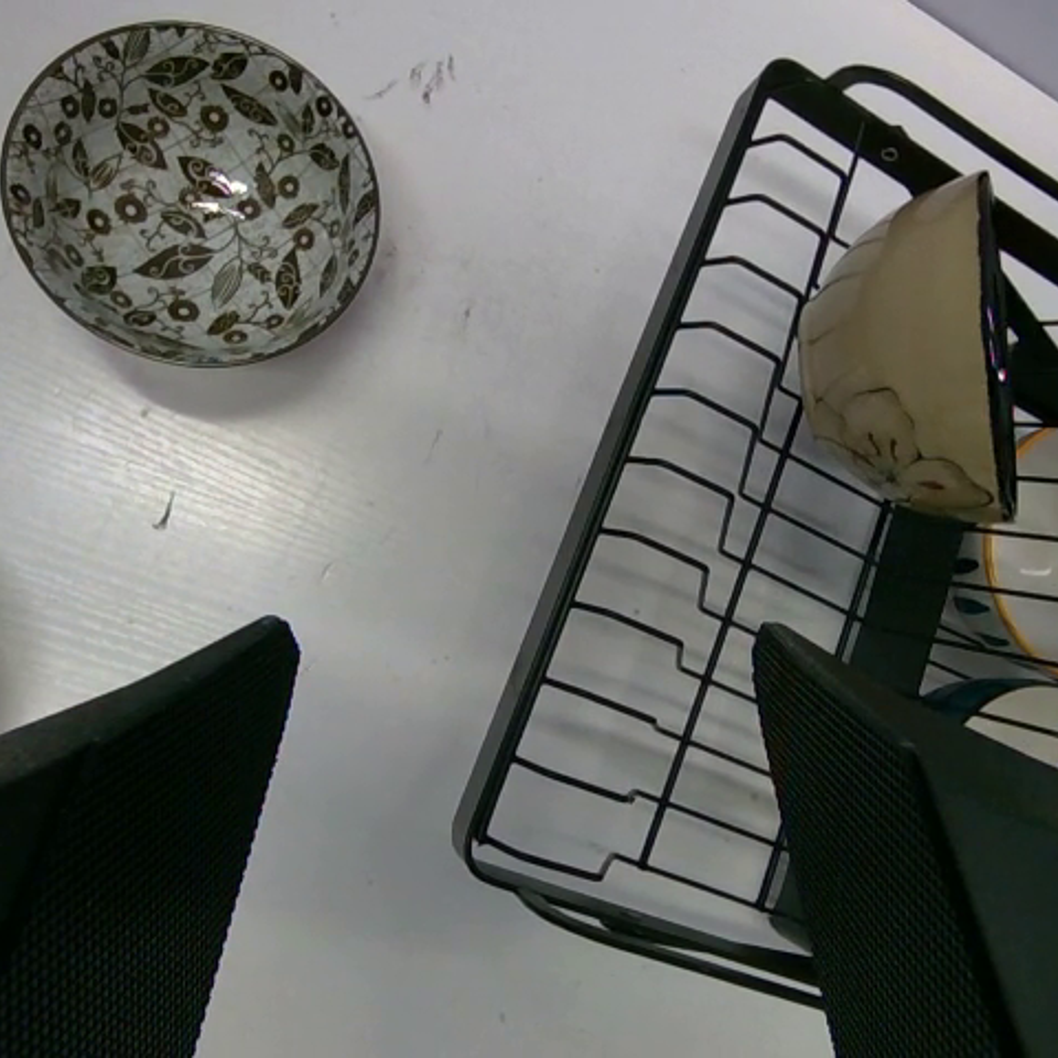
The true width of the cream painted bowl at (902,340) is 6.1 cm.
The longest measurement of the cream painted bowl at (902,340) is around 9.1 cm.
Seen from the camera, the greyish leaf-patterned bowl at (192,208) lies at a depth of 32.7 cm.
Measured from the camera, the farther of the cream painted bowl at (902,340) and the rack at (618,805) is the rack.
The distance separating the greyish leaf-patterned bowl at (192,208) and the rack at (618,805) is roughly 29.7 cm.
